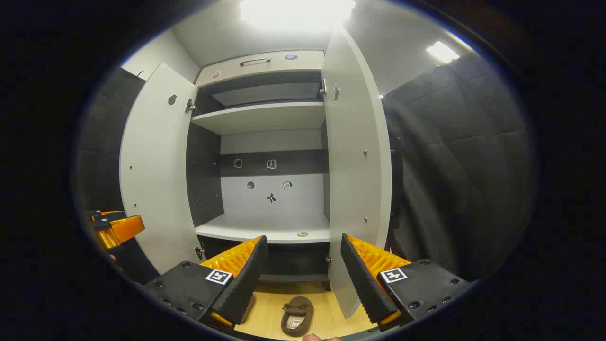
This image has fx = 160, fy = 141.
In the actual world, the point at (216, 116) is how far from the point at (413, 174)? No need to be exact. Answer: 45 inches
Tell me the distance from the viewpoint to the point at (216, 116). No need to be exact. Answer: 17 inches
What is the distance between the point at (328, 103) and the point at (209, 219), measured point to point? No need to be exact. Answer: 26 inches
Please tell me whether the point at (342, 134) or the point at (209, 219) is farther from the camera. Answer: the point at (209, 219)
